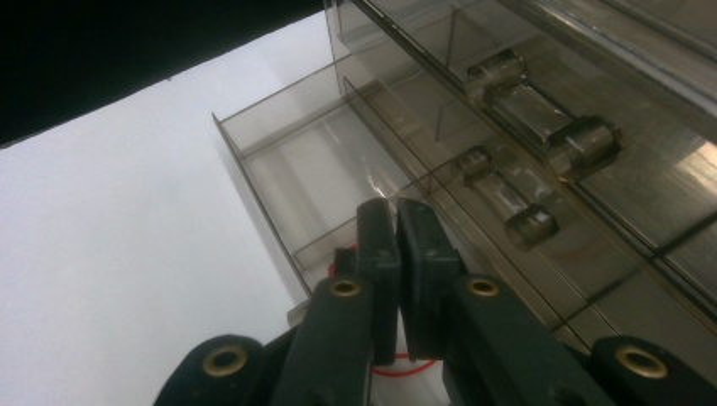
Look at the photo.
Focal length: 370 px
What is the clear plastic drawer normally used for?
storing small items
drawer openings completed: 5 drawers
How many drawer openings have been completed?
5 drawers have been opened so far.
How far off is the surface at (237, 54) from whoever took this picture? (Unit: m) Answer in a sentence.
It's 0.24 m away.
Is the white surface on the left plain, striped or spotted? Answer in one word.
plain
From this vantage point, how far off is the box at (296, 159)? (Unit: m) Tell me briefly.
About 0.19 m.
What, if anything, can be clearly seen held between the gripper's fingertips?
Nothing can be clearly seen held between the gripper's fingertips.
